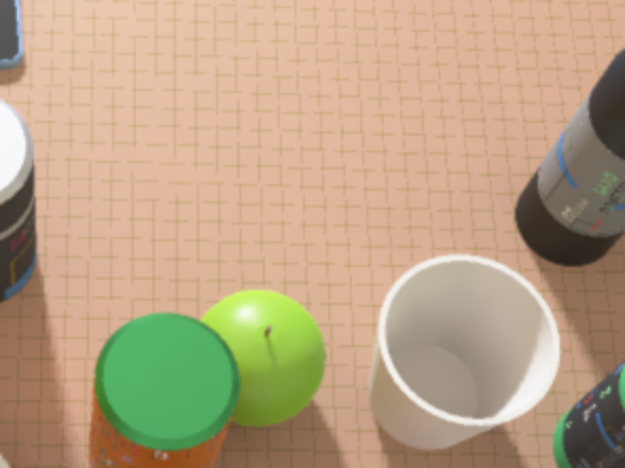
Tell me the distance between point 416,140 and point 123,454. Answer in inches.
Around 11.8 in

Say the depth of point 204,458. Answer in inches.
Around 24.2 in

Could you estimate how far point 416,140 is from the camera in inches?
Around 32.0 in

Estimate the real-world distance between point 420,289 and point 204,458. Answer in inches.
Around 6.0 in

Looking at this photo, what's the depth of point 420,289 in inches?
Around 27.4 in

